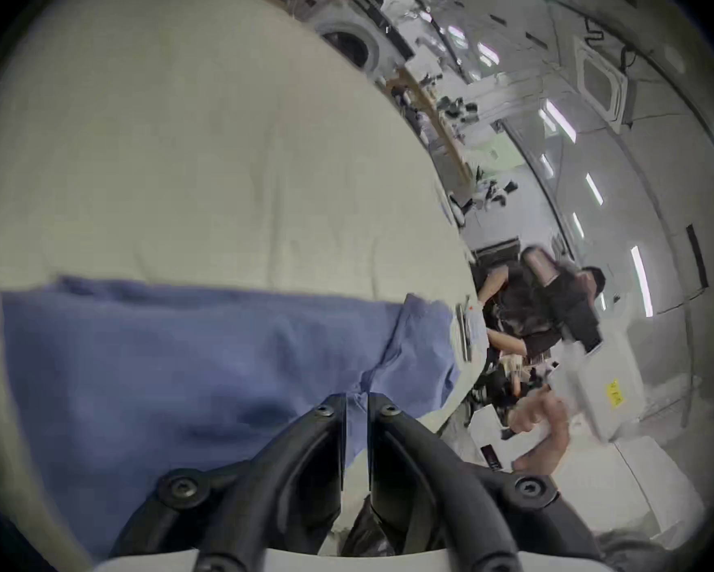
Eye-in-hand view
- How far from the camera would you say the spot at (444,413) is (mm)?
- 378 mm
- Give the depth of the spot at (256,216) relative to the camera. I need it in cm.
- 15.9 cm
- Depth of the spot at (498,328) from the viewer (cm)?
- 108.2 cm
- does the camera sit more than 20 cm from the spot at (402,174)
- yes
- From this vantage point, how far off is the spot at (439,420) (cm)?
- 34.7 cm
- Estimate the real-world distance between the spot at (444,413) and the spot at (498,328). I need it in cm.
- 91.8 cm
